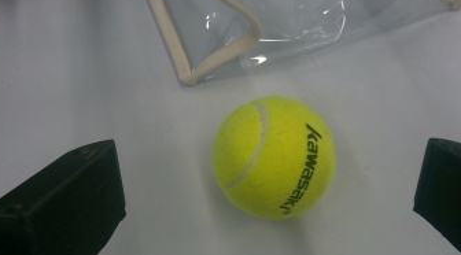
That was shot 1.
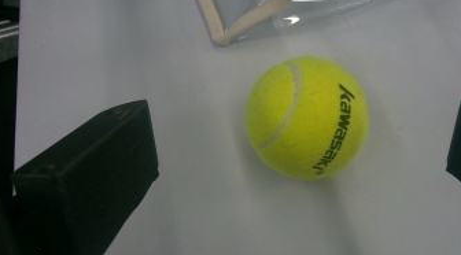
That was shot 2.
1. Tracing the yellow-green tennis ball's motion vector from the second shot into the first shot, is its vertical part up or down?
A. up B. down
B
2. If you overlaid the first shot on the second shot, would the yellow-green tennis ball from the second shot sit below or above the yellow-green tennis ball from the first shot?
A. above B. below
A
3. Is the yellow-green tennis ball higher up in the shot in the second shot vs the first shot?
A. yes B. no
A
